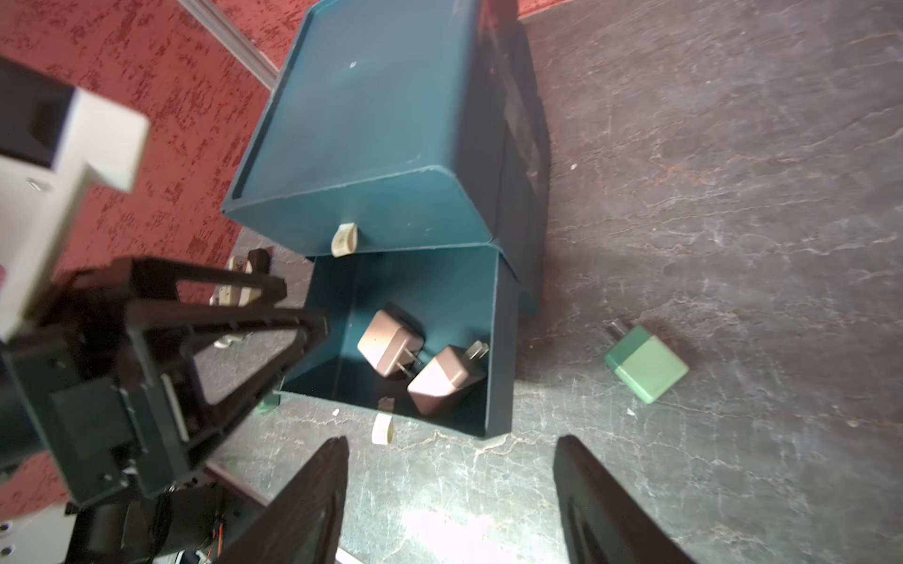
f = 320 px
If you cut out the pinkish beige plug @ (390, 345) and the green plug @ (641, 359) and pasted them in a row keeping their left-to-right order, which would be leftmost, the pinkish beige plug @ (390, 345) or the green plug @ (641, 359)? The pinkish beige plug.
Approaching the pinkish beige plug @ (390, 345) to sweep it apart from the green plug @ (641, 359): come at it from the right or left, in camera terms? Right.
